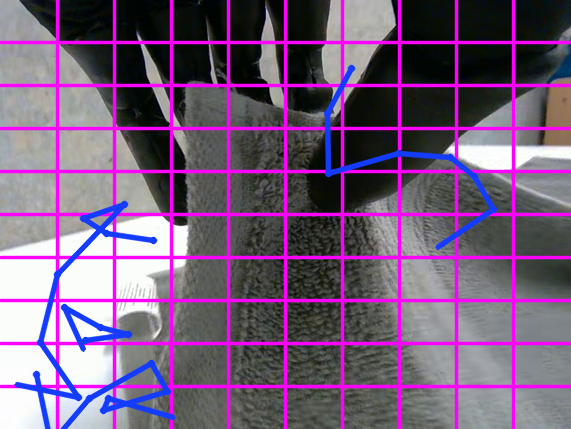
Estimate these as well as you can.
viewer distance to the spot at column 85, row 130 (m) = 0.518
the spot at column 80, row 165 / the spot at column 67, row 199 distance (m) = 0.053
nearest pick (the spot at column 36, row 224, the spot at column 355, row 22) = spot at column 36, row 224
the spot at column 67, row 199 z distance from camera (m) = 0.520
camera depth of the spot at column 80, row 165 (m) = 0.523
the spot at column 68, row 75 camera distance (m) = 0.495
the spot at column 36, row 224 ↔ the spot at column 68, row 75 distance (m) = 0.218
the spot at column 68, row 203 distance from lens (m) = 0.522
